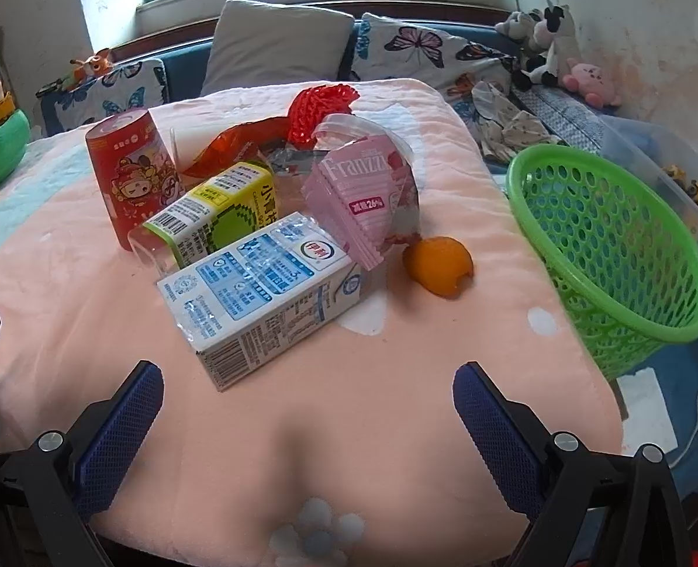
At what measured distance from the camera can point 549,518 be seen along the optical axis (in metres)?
0.049

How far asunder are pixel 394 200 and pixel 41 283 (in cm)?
32.7

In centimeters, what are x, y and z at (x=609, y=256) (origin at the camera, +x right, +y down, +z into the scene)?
(36.0, -3.0, 39.9)

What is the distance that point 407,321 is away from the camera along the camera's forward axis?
22.3cm

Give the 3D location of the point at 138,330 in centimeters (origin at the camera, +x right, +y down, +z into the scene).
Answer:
(-14.4, 3.5, 21.8)

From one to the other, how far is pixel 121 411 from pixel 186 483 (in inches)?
4.09

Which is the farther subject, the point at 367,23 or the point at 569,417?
the point at 367,23

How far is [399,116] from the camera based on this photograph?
0.459 meters

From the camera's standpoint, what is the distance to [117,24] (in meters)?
1.242

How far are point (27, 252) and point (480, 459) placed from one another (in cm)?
47.0

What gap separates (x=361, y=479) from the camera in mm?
157

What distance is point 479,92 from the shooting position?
3.373ft

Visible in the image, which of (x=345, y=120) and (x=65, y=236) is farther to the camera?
(x=65, y=236)

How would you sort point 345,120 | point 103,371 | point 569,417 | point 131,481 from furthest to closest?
point 345,120 > point 103,371 > point 569,417 > point 131,481

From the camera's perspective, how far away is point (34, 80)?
1097 millimetres

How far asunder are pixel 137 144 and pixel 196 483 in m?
0.227

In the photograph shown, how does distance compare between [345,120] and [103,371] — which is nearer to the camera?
[103,371]

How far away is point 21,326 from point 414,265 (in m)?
0.332

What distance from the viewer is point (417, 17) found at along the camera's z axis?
128.9 cm

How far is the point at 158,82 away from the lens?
1.111 meters

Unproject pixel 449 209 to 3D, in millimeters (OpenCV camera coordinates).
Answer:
(87, -62, 297)

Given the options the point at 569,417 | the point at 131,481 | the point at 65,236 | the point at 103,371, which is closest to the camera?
the point at 131,481

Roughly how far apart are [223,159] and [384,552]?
290mm
